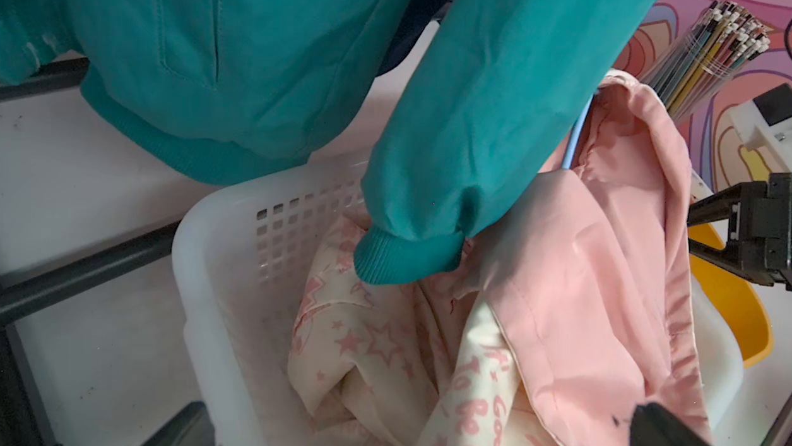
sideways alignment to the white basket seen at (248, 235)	Left: 10.2cm.
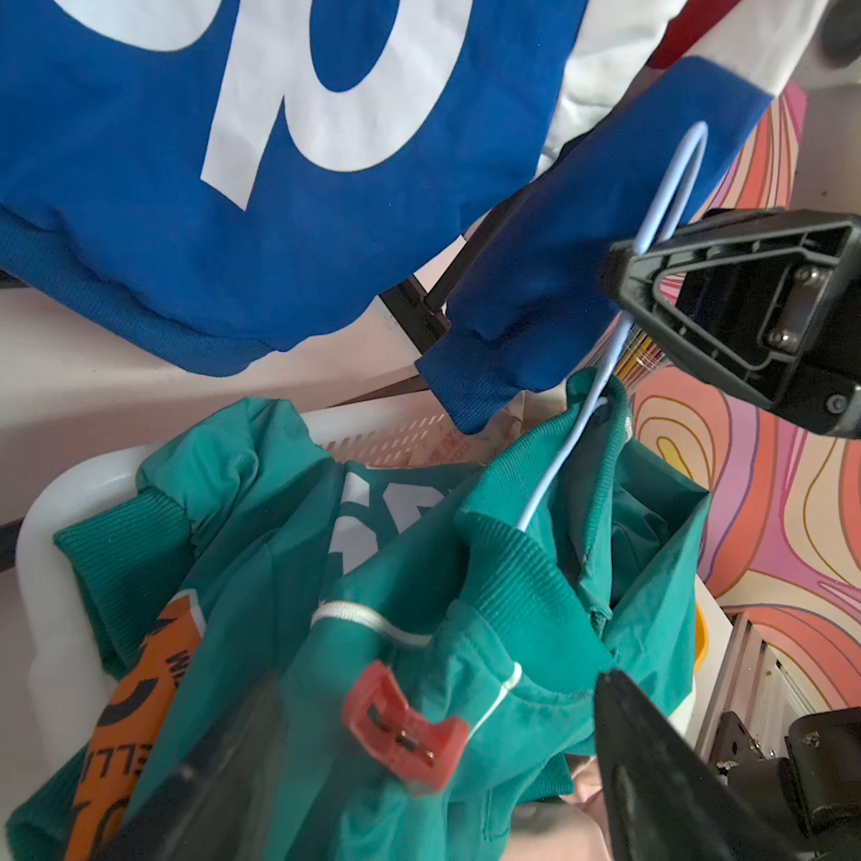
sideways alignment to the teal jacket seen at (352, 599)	Left: 2.4cm.
